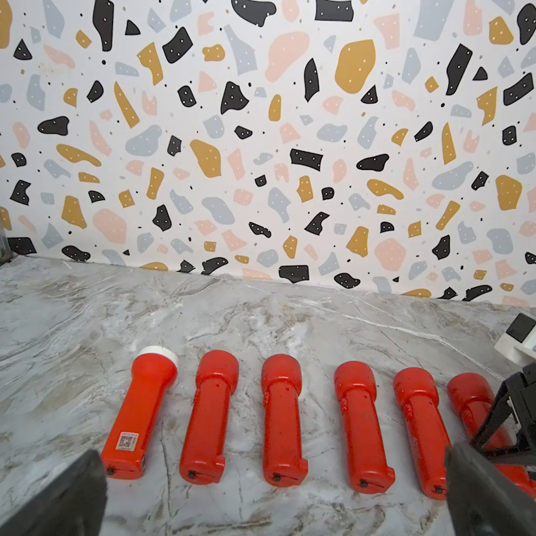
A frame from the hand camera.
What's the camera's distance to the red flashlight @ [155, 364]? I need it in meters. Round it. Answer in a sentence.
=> The red flashlight @ [155, 364] has a depth from the camera of 0.35 meters.
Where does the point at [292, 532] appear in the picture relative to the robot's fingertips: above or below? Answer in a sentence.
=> The point at [292, 532] appears below the robot's fingertips in the picture.
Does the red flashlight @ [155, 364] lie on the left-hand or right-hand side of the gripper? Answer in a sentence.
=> From the hand's current position, the red flashlight @ [155, 364] is to the left.
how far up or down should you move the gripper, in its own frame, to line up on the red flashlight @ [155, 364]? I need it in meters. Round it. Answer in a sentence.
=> In the gripper frame, the vertical correction needed to align with the red flashlight @ [155, 364] is 0.15 meters down.
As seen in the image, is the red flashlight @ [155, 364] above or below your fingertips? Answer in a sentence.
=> In the image, the red flashlight @ [155, 364] is above the fingertips.
